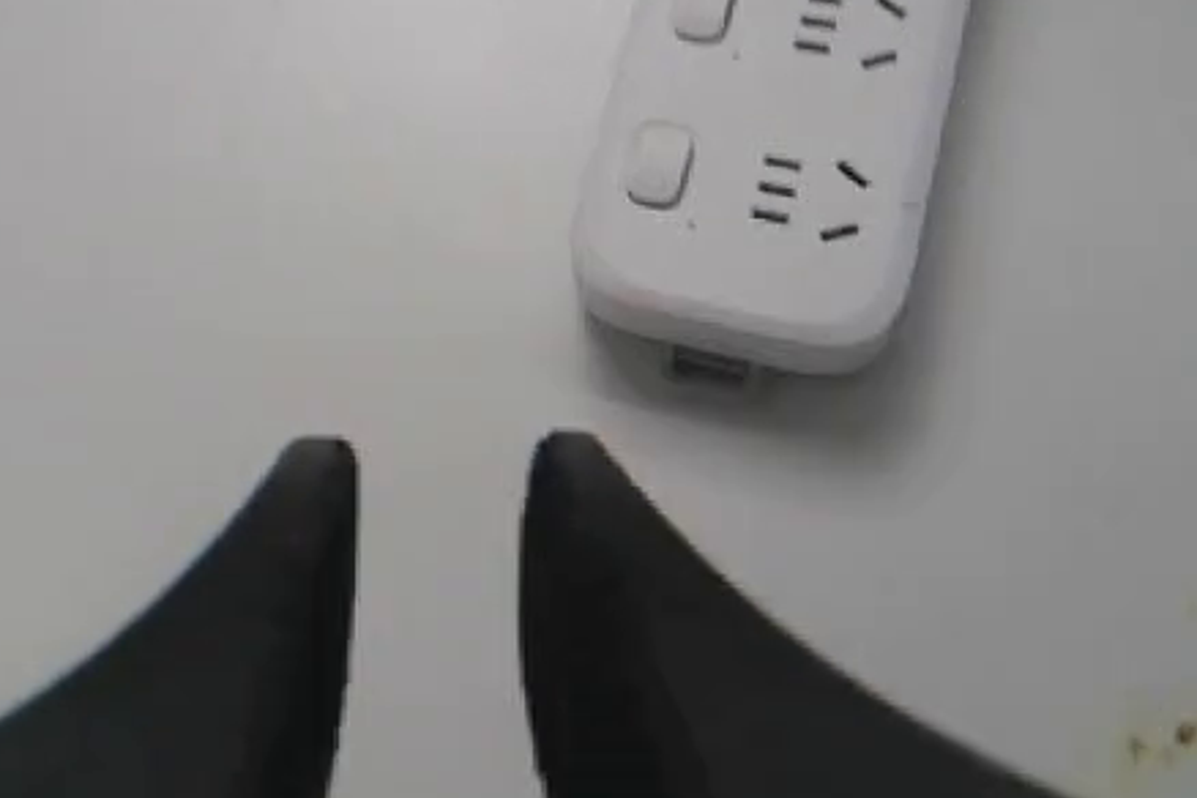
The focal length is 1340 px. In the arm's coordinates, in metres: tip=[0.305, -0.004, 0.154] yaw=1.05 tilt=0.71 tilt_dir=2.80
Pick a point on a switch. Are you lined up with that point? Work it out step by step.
Switch: at (659, 165)
Going straight down, the gripper lands at: (567, 654)
Offset right in the image ≈ 0.024 m
Offset up in the image ≈ 0.100 m
Image right, in the arm's axes = (cos(yaw), sin(yaw)) = (cos(1.05), sin(1.05)) = (0.498, 0.867)
Image up, in the arm's axes = (-sin(yaw), cos(yaw)) = (-0.867, 0.498)
Move = offset right × image right + offset up × image up = 0.024 × (0.498, 0.867) + 0.100 × (-0.867, 0.498) = (-0.075, 0.071) m
Target = tip + move = (0.305, -0.004) + (-0.075, 0.071) = (0.230, 0.067) m
Length of the move = √((-0.075)² + 0.071²) = 0.103 m
Lined up (within 0.02 m)? 0.103 ≥ 0.02, so no
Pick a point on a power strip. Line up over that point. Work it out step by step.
Power strip: at (755, 187)
Going straight down, the gripper lands at: (567, 654)
Offset right in the image ≈ 0.044 m
Offset up in the image ≈ 0.093 m
Image right, in the arm's axes = (cos(yaw), sin(yaw)) = (cos(1.05), sin(1.05)) = (0.498, 0.867)
Image up, in the arm's axes = (-sin(yaw), cos(yaw)) = (-0.867, 0.498)
Move = offset right × image right + offset up × image up = 0.044 × (0.498, 0.867) + 0.093 × (-0.867, 0.498) = (-0.059, 0.084) m
Target = tip + move = (0.305, -0.004) + (-0.059, 0.084) = (0.246, 0.080) m
Length of the move = √((-0.059)² + 0.084²) = 0.103 m
Lined up already (within 0.02 m)? 0.103 ≥ 0.02, so no
